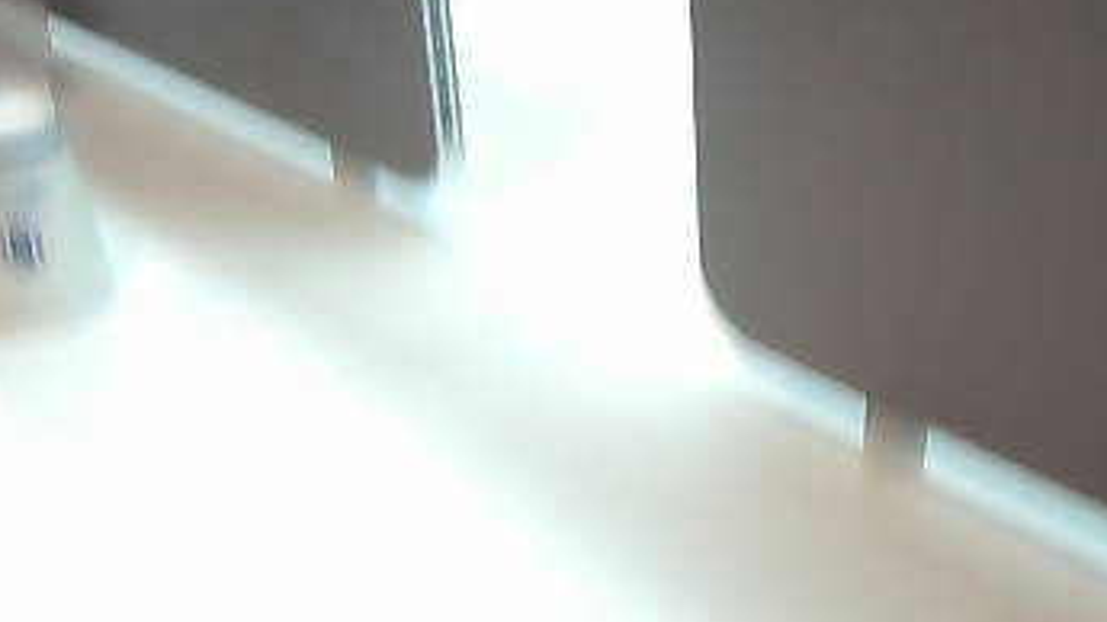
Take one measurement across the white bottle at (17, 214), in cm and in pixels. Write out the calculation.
Physical size ~ 10.7 cm
Edge pixels: (1, 84), (31, 316)
Size in pixels = sqrt((31 - 1)**2 + (316 - 84)**2) = 234 px
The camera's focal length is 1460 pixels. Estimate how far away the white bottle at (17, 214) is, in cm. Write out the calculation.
Depth = focal length * physical size / size in pixels = 1460 * 10.7 / 234 = 66.8 cm
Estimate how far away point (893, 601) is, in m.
0.480
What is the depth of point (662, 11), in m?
1.163
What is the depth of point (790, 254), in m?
0.553
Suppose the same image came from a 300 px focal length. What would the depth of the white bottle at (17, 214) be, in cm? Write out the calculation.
Depth = focal length * physical size / size in pixels = 300 * 10.7 / 234 = 13.7 cm
